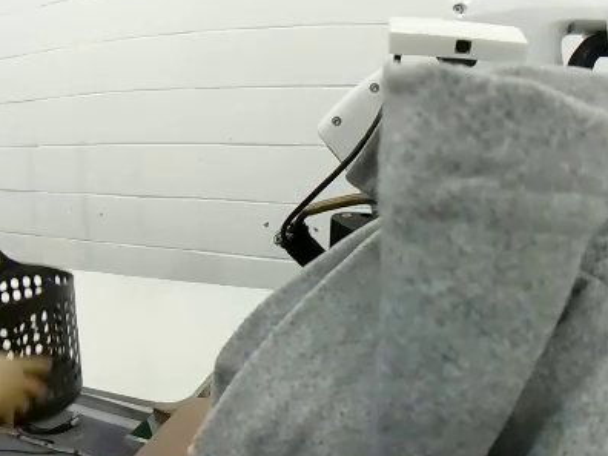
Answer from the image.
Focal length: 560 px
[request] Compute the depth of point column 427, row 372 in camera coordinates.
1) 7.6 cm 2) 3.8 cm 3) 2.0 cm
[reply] 1
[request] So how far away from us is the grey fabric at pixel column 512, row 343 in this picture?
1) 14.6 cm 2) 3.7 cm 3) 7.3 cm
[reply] 3
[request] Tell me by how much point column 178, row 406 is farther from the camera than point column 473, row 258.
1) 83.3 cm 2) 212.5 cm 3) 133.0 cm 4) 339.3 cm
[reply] 1
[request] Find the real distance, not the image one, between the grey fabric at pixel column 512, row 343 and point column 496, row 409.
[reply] 1.0 cm
